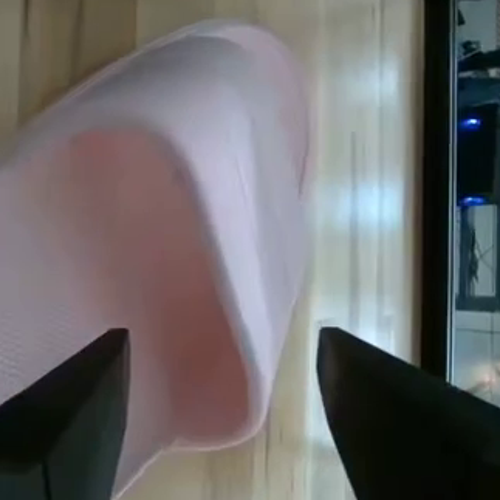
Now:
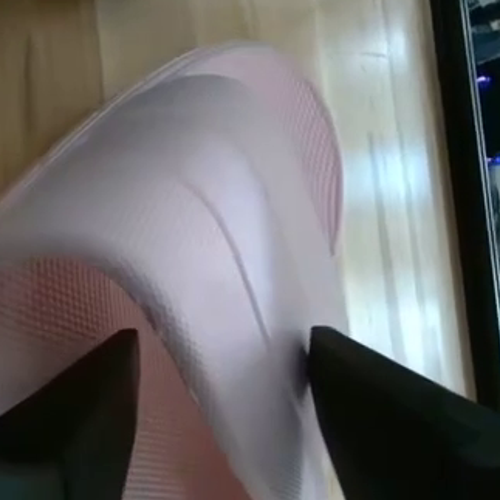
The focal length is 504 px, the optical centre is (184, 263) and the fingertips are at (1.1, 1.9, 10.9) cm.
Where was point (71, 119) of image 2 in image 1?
[109, 58]
